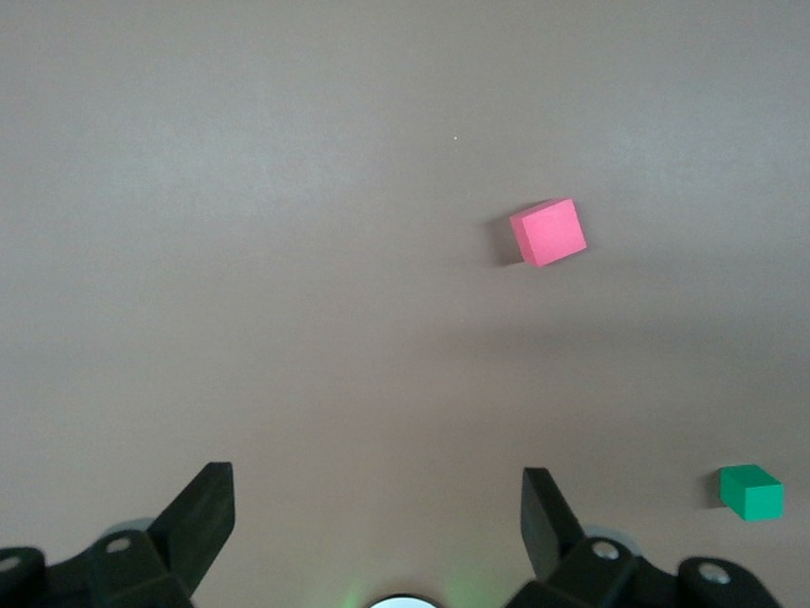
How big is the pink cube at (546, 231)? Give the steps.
Physical span ≈ 7.0 cm
Edge pixels: (517, 242), (577, 221)
Apparent span = √((577 − 517)² + (242 − 221)²) = 64 px
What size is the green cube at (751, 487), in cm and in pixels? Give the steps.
Physical span ≈ 7.1 cm
Edge pixels: (751, 465), (751, 519)
Apparent span = 519 − 465 = 54 px
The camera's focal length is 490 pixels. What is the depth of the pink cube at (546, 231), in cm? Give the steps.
Depth = focal length × physical span ÷ apparent span = 490 × 7.0 ÷ 64 = 53.6 cm
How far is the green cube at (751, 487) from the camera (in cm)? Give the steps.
Depth = focal length × physical span ÷ apparent span = 490 × 7.1 ÷ 54 = 64.4 cm
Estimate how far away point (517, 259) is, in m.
0.611
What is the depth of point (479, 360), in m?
0.637
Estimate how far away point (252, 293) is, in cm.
61.5
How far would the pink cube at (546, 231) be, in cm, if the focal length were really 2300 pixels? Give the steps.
Depth = focal length × physical span ÷ apparent span = 2300 × 7.0 ÷ 64 = 251.6 cm
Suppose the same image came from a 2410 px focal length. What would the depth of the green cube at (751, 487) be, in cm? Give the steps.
Depth = focal length × physical span ÷ apparent span = 2410 × 7.1 ÷ 54 = 316.9 cm
